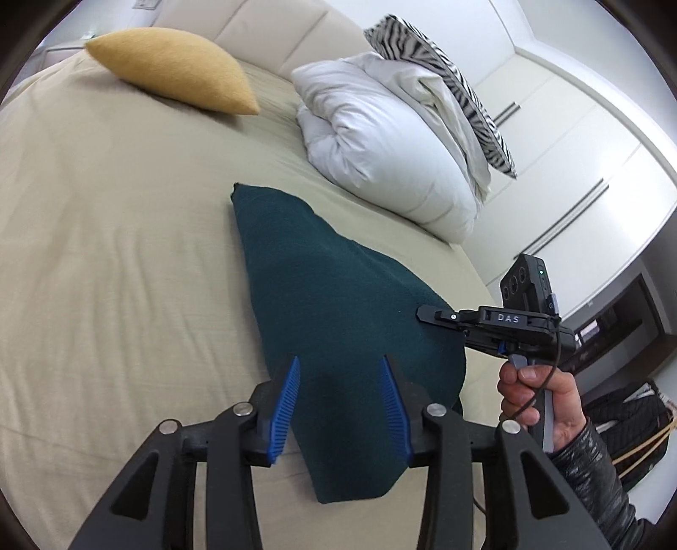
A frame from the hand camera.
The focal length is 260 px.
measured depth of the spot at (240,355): 164 millimeters
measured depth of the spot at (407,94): 413 millimeters
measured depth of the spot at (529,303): 229 millimeters
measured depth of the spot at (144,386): 107 millimeters
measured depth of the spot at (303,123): 586 millimeters
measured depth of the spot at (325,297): 189 millimeters
